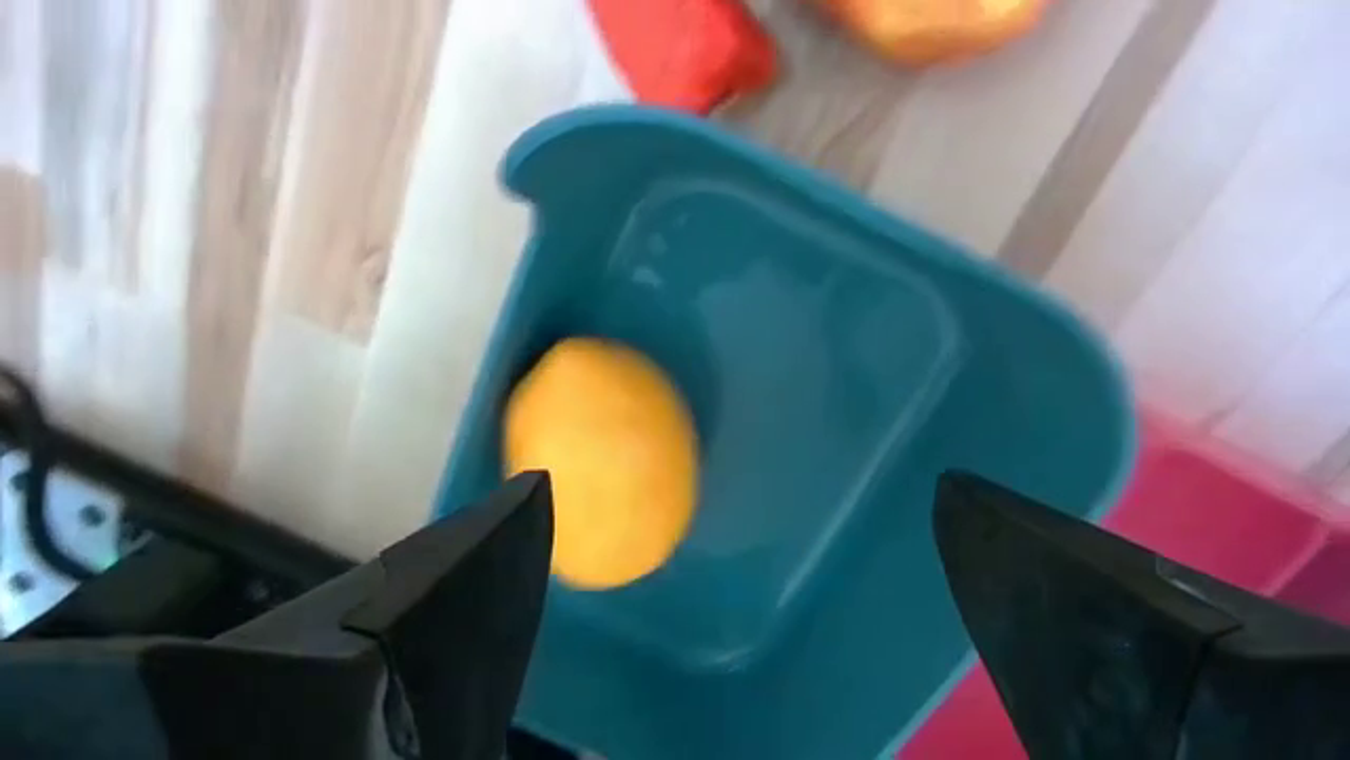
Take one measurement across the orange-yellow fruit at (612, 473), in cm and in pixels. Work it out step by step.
Actual span ~ 7.2 cm
Opposite edges: (547, 349), (660, 564)
Apparent span = sqrt((660 - 547)**2 + (564 - 349)**2) = 243 px
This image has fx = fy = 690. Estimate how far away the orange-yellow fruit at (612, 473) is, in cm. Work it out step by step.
Distance = focal length * actual span / apparent span = 690 * 7.2 / 243 = 20.4 cm
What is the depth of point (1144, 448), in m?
0.219
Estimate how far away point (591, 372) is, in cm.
18.9
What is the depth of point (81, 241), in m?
0.253
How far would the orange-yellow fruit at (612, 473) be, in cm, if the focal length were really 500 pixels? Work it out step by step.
Distance = focal length * actual span / apparent span = 500 * 7.2 / 243 = 14.8 cm
